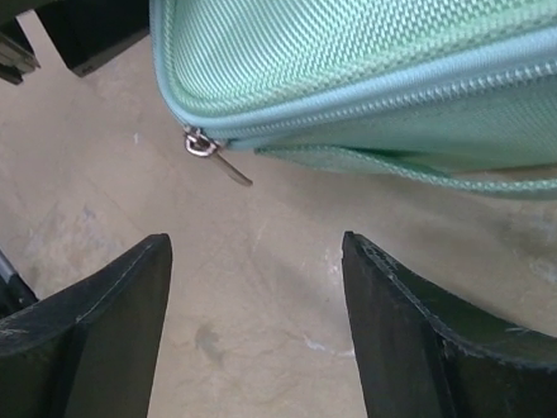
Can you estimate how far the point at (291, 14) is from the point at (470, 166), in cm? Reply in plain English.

distance from the point at (470, 166) to the point at (291, 14) is roughly 8.5 cm

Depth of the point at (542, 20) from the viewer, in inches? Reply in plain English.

The depth of the point at (542, 20) is 3.3 in.

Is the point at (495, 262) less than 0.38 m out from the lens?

Yes

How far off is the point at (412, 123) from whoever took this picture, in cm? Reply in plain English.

Along the camera's viewing axis, the point at (412, 123) is 11.9 cm out.

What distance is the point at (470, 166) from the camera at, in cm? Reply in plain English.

The distance from the camera to the point at (470, 166) is 16.9 cm.

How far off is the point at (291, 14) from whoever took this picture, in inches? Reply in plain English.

From where the picture was taken, the point at (291, 14) is about 4.7 in away.

